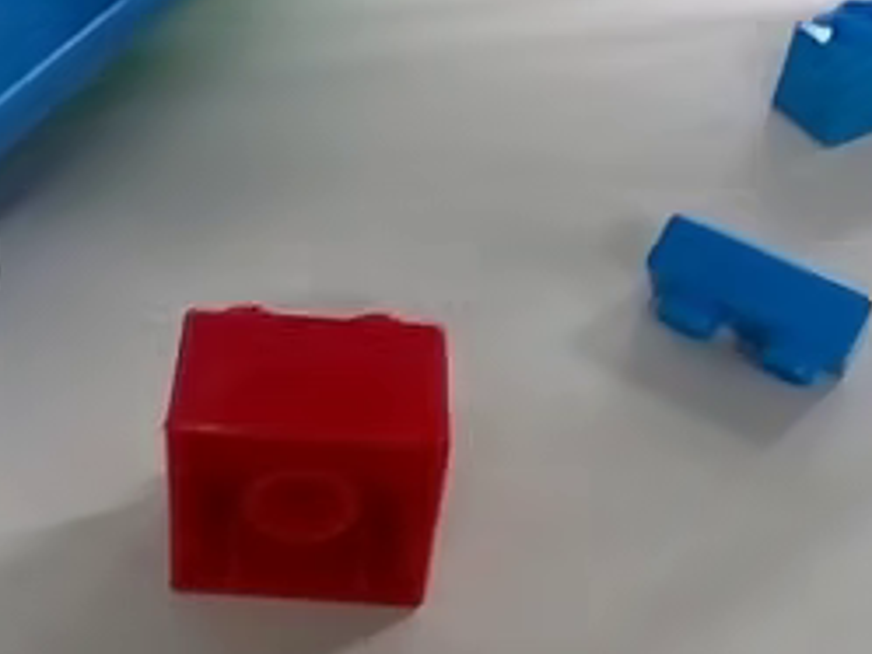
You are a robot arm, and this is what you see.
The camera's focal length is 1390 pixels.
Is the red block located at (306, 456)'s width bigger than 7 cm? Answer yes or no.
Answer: no
